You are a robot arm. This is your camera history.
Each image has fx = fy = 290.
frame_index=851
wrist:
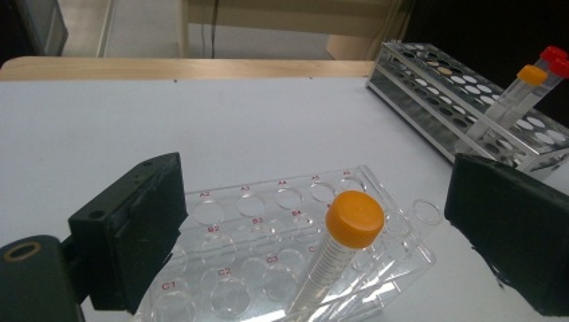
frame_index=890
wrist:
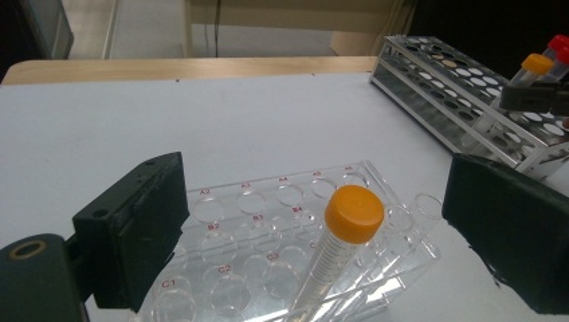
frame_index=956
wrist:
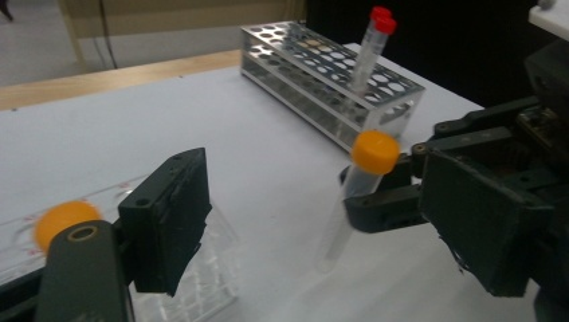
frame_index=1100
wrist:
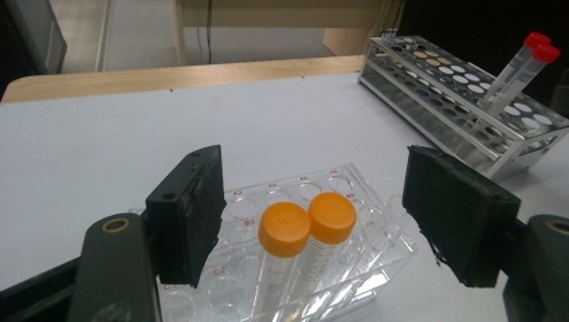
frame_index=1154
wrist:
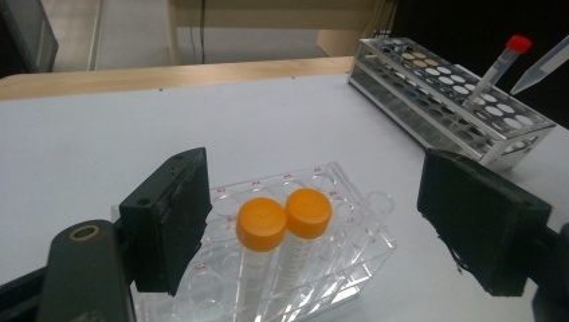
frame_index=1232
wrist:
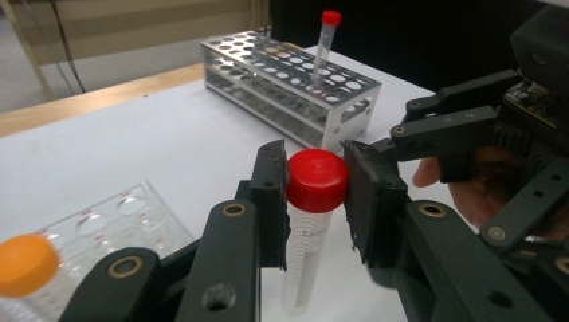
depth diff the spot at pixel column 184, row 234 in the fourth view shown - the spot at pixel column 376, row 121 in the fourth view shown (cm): -33
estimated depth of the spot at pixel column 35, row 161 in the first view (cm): 24
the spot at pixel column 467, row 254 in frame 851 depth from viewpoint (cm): 26
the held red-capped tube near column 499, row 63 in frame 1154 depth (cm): 34
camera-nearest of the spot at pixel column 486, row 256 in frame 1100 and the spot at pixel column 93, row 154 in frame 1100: spot at pixel column 486, row 256 in frame 1100
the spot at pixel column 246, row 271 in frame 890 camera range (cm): 14
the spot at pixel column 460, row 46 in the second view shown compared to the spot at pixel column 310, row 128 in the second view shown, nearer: spot at pixel column 310, row 128 in the second view shown
